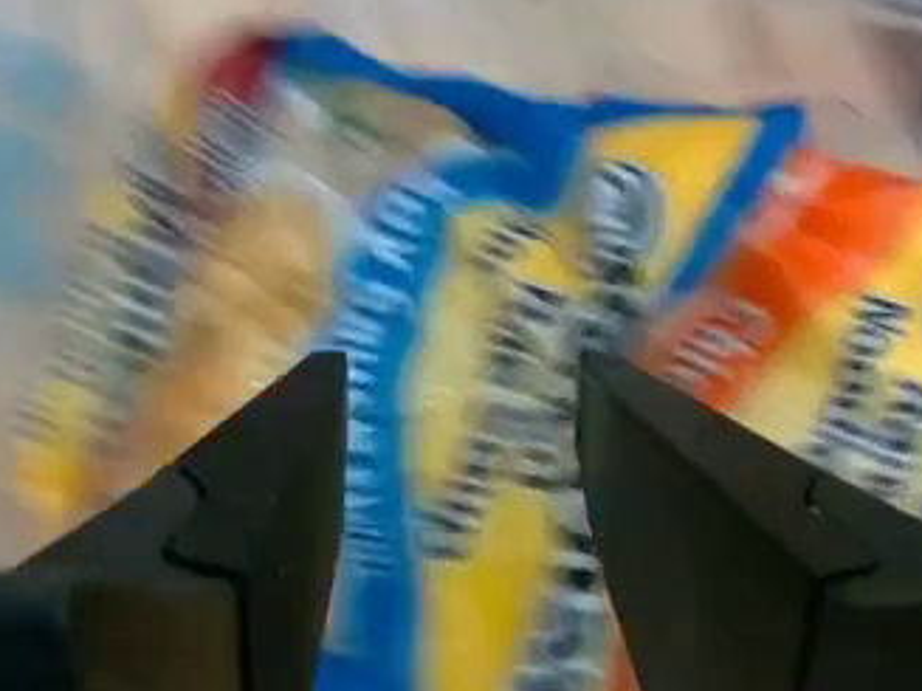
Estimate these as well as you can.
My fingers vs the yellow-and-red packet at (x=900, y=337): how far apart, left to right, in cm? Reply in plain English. With respect to the gripper tips, the lateral displacement of the yellow-and-red packet at (x=900, y=337) is 8 cm to the right.
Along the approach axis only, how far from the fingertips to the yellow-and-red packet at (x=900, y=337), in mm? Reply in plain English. Counting only the direction the gripper points, the yellow-and-red packet at (x=900, y=337) is ahead of the jaw tips by 49 mm.
